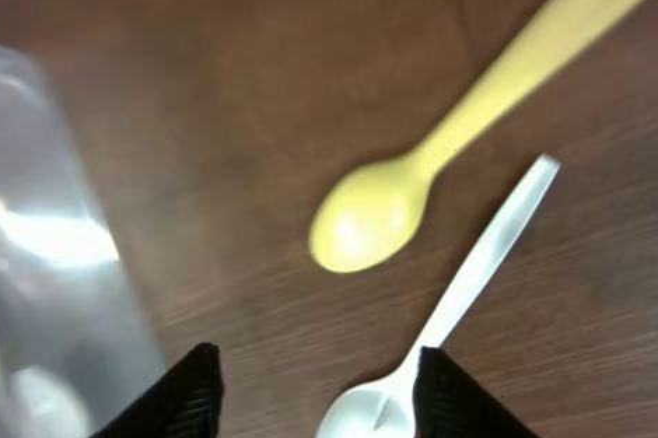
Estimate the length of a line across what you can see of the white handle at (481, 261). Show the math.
True size ≈ 10.3 cm
Opposite edges: (404, 374), (553, 159)
Size in the image = √((553 − 404)² + (374 − 159)²) = 262 px
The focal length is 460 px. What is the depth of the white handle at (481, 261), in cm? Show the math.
Distance from the camera = focal length × true size / size in the image = 460 × 10.3 / 262 = 18.1 cm
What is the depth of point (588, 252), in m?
0.170
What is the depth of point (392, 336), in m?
0.187
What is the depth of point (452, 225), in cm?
17.7
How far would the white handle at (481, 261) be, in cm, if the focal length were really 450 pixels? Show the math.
Distance from the camera = focal length × true size / size in the image = 450 × 10.3 / 262 = 17.7 cm
